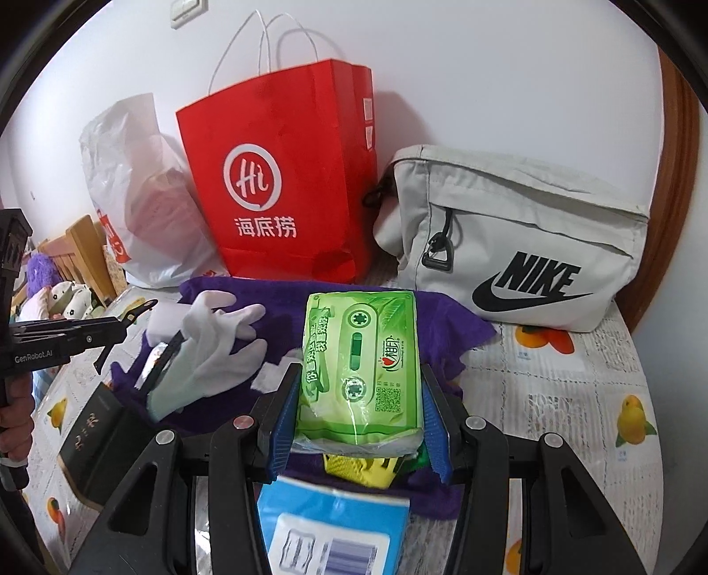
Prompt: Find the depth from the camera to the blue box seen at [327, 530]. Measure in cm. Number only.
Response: 11

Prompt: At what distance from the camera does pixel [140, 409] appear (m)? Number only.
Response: 0.18

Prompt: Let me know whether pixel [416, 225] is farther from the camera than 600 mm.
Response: No

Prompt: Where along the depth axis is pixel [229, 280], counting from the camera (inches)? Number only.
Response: 13

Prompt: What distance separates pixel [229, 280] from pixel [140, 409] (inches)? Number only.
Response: 8

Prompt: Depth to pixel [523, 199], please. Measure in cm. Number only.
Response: 22

